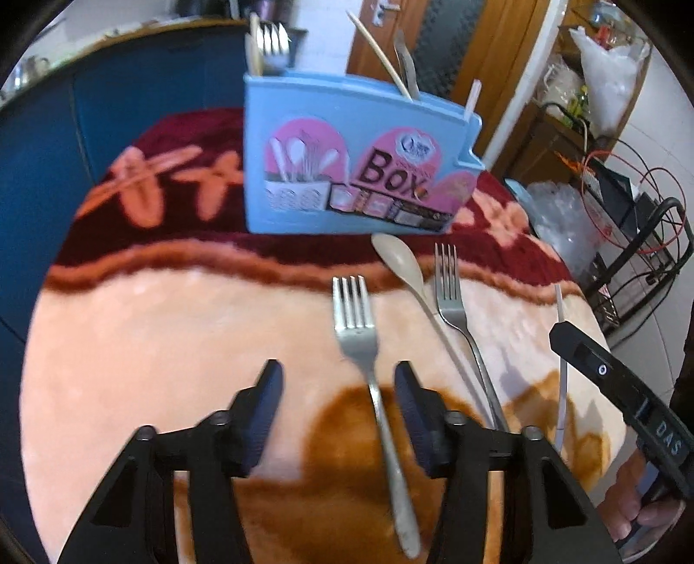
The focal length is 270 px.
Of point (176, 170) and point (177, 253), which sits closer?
point (177, 253)

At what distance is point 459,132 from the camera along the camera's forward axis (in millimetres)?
146

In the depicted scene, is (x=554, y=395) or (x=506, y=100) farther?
(x=506, y=100)

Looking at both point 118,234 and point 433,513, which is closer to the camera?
point 433,513

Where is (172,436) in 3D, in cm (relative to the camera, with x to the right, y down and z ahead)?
(-5.6, 4.6, 6.7)

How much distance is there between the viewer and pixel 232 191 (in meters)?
0.213

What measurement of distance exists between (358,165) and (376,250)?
0.208ft

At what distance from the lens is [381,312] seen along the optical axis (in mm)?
169

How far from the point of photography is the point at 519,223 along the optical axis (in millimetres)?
312

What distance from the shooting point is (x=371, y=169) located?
16.3 centimetres

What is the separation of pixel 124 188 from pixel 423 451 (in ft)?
1.055

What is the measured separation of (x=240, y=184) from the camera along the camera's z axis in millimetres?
221

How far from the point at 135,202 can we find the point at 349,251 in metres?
0.207

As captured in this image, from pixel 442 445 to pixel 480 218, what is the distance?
0.993ft

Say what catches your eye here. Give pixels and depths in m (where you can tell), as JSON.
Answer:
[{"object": "beige spoon", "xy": [403, 269], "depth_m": 0.188}, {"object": "wire rack", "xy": [641, 242]}, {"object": "steel fork", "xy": [369, 360], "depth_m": 0.150}, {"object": "blanket-covered table", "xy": [129, 347], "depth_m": 0.120}, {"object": "light blue utensil box", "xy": [347, 169], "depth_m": 0.160}]

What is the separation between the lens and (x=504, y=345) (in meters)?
0.175

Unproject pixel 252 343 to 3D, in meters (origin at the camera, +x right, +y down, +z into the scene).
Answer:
(-0.049, 0.026, 0.141)

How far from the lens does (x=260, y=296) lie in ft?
0.519
